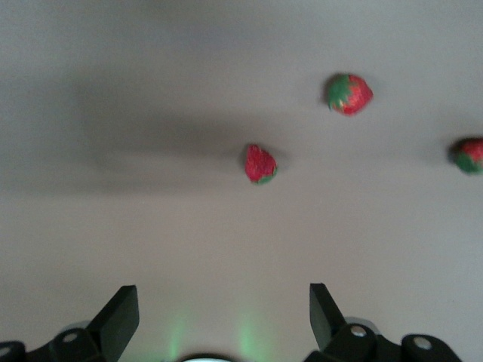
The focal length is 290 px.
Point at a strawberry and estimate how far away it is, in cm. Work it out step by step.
Position in the image: (259, 164)
Opposite edges: (258, 183), (263, 149)
Size in pixels = sqrt((263 - 258)^2 + (183 - 149)^2) = 34 px
Real size: about 3.2 cm
Depth = focal length * real size / size in pixels = 290 * 3.2 / 34 = 27.3 cm
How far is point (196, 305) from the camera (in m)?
0.441
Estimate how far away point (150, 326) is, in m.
0.484
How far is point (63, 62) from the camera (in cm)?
22.8
